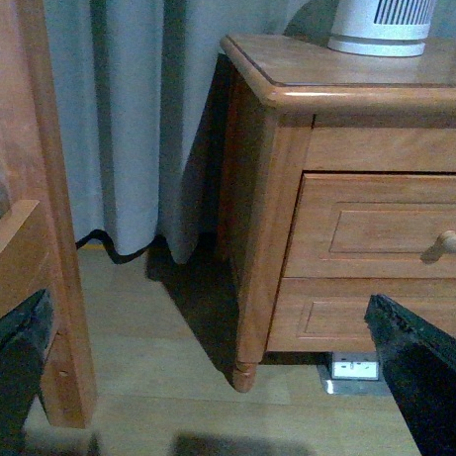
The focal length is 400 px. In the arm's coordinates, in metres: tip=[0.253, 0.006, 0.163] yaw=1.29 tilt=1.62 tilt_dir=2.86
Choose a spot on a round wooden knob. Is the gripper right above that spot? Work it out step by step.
Round wooden knob: at (453, 242)
Spot straight below the gripper: below the image
Error right in the image ≈ 0.307 m
Error up in the image ≈ 0.293 m
Image right, in the arm's axes = (cos(yaw), sin(yaw)) = (cos(1.29), sin(1.29)) = (0.277, 0.961)
Image up, in the arm's axes = (-sin(yaw), cos(yaw)) = (-0.961, 0.277)
Move = error right × image right + error up × image up = 0.307 × (0.277, 0.961) + 0.293 × (-0.961, 0.277) = (-0.197, 0.376) m
Goal = tip + move = (0.253, 0.006) + (-0.197, 0.376) = (0.056, 0.382) m
Distance to move = √((-0.197)² + 0.376²) = 0.424 m
Lined up (within 0.02 m)? 0.424 ≥ 0.02, so no
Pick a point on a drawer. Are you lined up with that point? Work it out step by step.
Drawer: at (363, 226)
Spot straight below the gripper: below the image
Error right in the image ≈ 0.210 m
Error up in the image ≈ 0.310 m
Image right, in the arm's axes = (cos(yaw), sin(yaw)) = (cos(1.29), sin(1.29)) = (0.277, 0.961)
Image up, in the arm's axes = (-sin(yaw), cos(yaw)) = (-0.961, 0.277)
Move = error right × image right + error up × image up = 0.210 × (0.277, 0.961) + 0.310 × (-0.961, 0.277) = (-0.240, 0.288) m
Goal = tip + move = (0.253, 0.006) + (-0.240, 0.288) = (0.013, 0.294) m
Distance to move = √((-0.240)² + 0.288²) = 0.375 m
Lined up (within 0.02 m)? 0.375 ≥ 0.02, so no
